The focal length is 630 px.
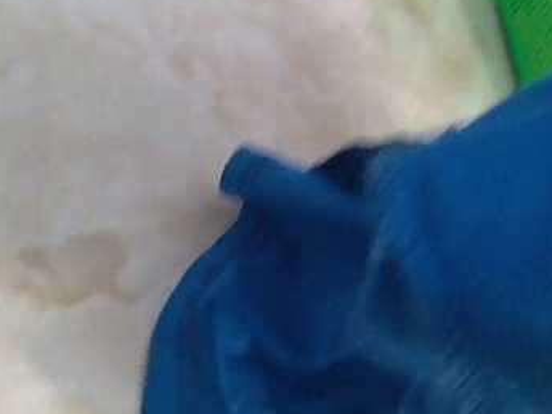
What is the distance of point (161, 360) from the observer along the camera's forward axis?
0.228m

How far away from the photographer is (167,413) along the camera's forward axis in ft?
0.721

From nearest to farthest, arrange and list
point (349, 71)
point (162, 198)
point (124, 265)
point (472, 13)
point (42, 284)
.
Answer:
point (42, 284), point (124, 265), point (162, 198), point (349, 71), point (472, 13)

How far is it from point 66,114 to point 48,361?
93 mm

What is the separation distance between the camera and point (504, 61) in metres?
0.514

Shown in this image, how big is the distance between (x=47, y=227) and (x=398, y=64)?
26.3cm

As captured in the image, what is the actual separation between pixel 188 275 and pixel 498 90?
1.107ft

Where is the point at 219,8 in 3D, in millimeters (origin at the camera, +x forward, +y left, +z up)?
(316, 28, 98)

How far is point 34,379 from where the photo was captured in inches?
7.97

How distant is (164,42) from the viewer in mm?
286

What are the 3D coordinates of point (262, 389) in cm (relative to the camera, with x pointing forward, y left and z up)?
(22.5, 0.5, -6.5)

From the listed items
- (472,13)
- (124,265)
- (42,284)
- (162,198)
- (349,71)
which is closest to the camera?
(42,284)

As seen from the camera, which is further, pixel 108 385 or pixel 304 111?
pixel 304 111

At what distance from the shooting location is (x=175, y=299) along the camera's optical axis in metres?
0.242

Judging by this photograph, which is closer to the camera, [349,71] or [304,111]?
[304,111]

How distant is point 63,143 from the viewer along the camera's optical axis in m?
0.237

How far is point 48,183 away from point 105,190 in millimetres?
21

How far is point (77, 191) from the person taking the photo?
23.4 centimetres

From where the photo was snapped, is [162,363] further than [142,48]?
No

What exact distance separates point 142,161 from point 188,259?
44 mm

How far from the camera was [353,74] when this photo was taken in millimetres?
372

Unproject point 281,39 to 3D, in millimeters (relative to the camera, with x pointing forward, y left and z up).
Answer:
(340, -3, 90)

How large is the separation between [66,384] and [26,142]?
0.284ft
